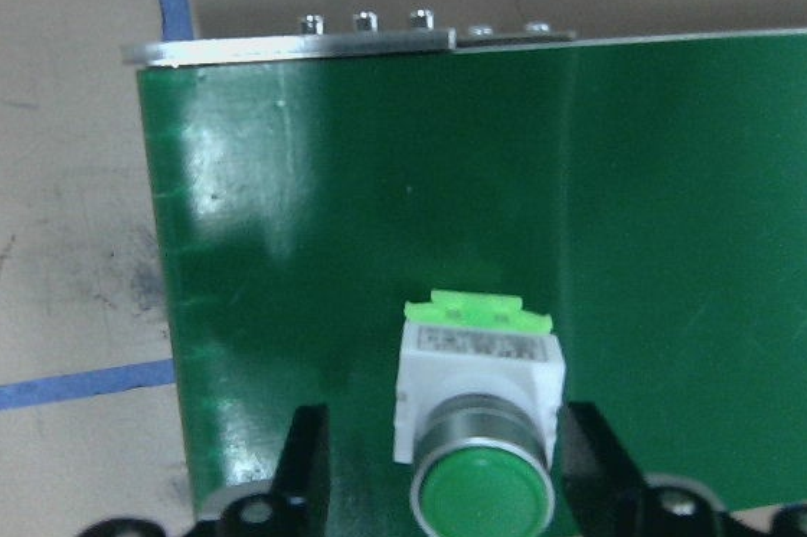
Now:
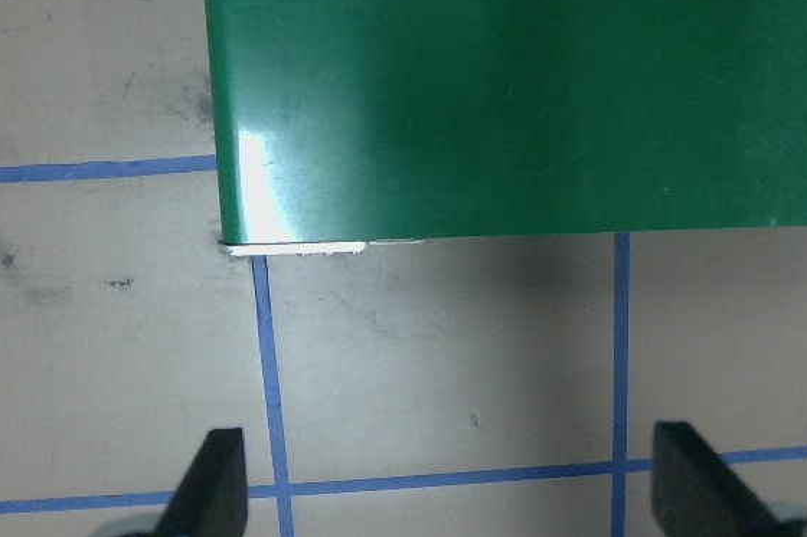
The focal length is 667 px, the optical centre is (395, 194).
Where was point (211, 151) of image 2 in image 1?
[161, 356]
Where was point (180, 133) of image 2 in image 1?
[106, 330]
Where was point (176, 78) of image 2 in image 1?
[92, 240]
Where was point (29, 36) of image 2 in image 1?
out of view
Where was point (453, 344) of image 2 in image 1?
out of view
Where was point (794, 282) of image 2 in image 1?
out of view
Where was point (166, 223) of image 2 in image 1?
[90, 475]
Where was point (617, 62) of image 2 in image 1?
out of view
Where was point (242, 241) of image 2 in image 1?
out of view
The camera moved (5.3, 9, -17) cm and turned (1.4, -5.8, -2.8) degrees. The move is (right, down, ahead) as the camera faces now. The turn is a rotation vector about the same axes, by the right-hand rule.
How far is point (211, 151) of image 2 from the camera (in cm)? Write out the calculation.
Same point in image 1: (161, 356)
Lens distortion: small
Without the rotation = (161, 356) rotated by (-1.4, 5.8, 2.8) degrees = (226, 358)
Shift in y = 358 - 151 = 207 px
Pixels from centre = 358 - 194 = 164 px
Depth = (focal length * move down - pixels from centre * move ahead) / shift = (667 * 9 - 164 * (-17)) / 207 = (6003 - (-2788)) / 207 = 8791 / 207 = 42.5 cm
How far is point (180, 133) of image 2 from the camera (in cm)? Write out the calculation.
Same point in image 1: (106, 330)
Lens distortion: small
Without the rotation = (106, 330) rotated by (-1.4, 5.8, 2.8) degrees = (175, 329)
Shift in y = 329 - 133 = 196 px
Pixels from centre = 329 - 194 = 135 px
Depth = (focal length * move down - pixels from centre * move ahead) / shift = (667 * 9 - 135 * (-17)) / 196 = (6003 - (-2295)) / 196 = 8298 / 196 = 42.3 cm
